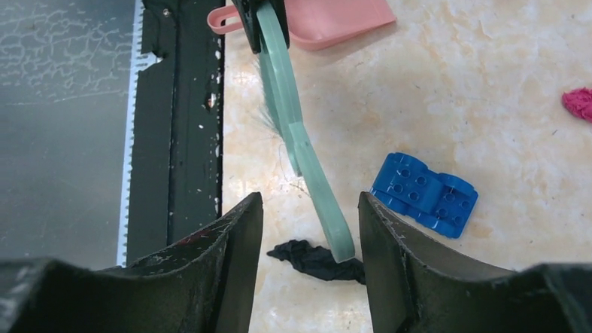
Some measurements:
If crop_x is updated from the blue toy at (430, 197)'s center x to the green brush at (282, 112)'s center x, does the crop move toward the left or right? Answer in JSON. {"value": "left"}
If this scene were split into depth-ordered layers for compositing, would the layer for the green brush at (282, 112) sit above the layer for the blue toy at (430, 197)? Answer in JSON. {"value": "yes"}
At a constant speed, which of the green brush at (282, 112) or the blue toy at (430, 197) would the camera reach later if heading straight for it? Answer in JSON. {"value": "the blue toy"}
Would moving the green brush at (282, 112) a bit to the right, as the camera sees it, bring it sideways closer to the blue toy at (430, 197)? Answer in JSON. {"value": "yes"}
